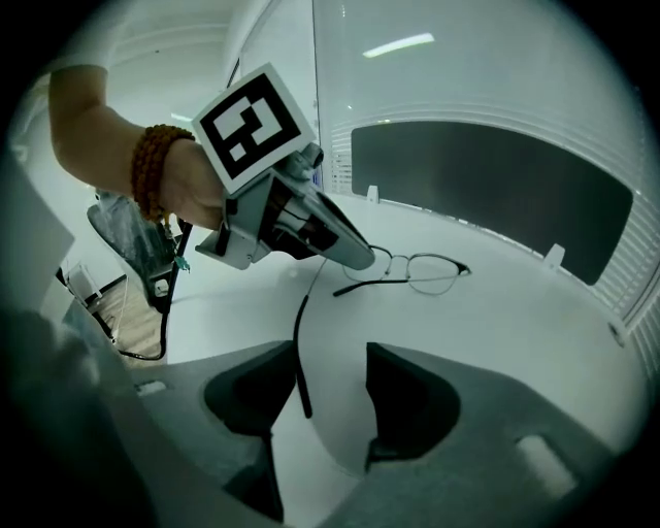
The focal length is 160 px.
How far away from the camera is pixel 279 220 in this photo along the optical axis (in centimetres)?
12.7

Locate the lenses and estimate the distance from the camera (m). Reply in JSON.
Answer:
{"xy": [434, 270], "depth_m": 0.200}

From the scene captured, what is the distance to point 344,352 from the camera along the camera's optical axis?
4.64 inches

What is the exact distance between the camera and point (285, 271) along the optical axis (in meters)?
0.21

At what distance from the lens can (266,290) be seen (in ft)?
0.58

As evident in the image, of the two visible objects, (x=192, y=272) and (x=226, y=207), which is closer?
(x=226, y=207)

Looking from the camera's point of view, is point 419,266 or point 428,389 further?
point 419,266

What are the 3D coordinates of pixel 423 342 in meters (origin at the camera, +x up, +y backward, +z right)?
(-0.072, -0.120, 0.083)

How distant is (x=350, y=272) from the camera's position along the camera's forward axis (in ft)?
0.67

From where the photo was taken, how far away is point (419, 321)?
13.9 cm

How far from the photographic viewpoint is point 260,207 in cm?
10.8

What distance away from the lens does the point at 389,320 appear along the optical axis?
14.3 cm

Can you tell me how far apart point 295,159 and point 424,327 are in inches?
7.49

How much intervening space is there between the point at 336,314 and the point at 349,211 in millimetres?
344

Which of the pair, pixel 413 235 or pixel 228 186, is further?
pixel 413 235

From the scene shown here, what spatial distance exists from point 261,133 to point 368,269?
0.619 feet

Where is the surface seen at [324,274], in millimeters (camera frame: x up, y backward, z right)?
(-15, -200, -9)

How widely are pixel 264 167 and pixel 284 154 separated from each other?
1.6 centimetres
